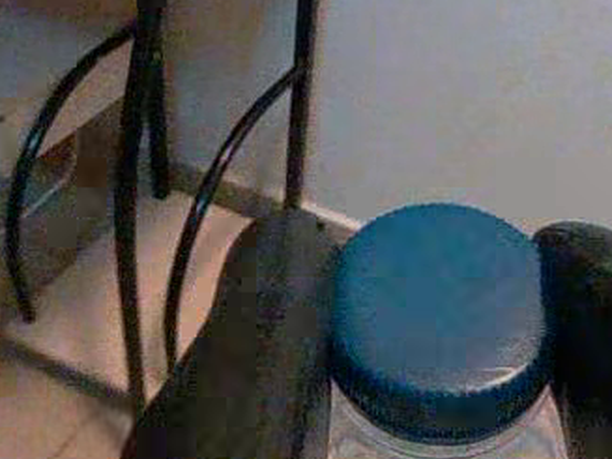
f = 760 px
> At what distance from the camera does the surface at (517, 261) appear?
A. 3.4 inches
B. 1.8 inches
A
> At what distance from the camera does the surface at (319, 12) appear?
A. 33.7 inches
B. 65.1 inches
A
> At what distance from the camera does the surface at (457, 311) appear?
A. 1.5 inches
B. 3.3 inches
B
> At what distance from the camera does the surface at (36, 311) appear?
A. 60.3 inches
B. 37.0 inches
B
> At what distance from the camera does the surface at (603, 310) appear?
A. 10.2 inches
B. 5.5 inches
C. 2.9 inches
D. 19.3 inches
C
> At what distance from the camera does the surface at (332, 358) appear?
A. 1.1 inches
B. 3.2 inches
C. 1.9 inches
B
